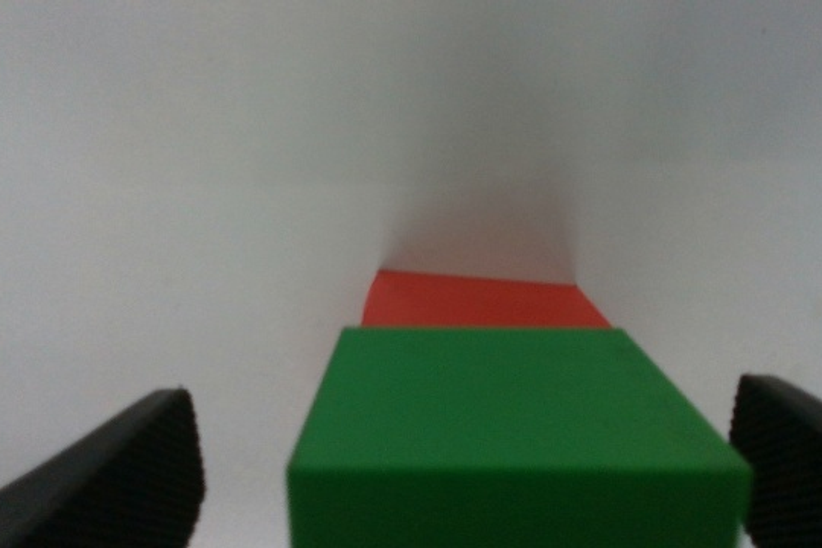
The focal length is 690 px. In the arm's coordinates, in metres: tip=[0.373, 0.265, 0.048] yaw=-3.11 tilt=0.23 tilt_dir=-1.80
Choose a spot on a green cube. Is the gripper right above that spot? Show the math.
Green cube: at (518, 442)
Spot straight below the gripper: (449, 379)
Offset right in the picture ~ 0.002 m
Offset up in the picture ~ 0.018 m (measured parallel to the ground, though from here the point appears below the landing spot)
Picture right, in the arm's axes = (cos(yaw), sin(yaw)) = (cos(-3.11), sin(-3.11)) = (-1.000, -0.032)
Picture up, in the arm's axes = (-sin(yaw), cos(yaw)) = (0.032, -1.000)
Move = offset right * picture right + offset up * picture up = 0.002 * (-1.000, -0.032) + 0.018 * (0.032, -1.000) = (-0.001, -0.018) m
New position = tip + move = (0.373, 0.265) + (-0.001, -0.018) = (0.372, 0.247) m
Length of the move = sqrt((-0.001)**2 + (-0.018)**2) = 0.018 m
Lined up (within 0.02 m)? 0.018 < 0.02, so yes
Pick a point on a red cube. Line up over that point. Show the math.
Red cube: at (483, 299)
Spot straight below the gripper: (449, 379)
Offset right in the picture ~ 0.007 m
Offset up in the picture ~ 0.023 m
Picture right, in the arm's axes = (cos(yaw), sin(yaw)) = (cos(-3.11), sin(-3.11)) = (-1.000, -0.032)
Picture up, in the arm's axes = (-sin(yaw), cos(yaw)) = (0.032, -1.000)
Move = offset right * picture right + offset up * picture up = 0.007 * (-1.000, -0.032) + 0.023 * (0.032, -1.000) = (-0.006, -0.023) m
New position = tip + move = (0.373, 0.265) + (-0.006, -0.023) = (0.367, 0.242) m
Length of the move = sqrt((-0.006)**2 + (-0.023)**2) = 0.024 m
Already lined up (within 0.02 m)? 0.024 >= 0.02, so no
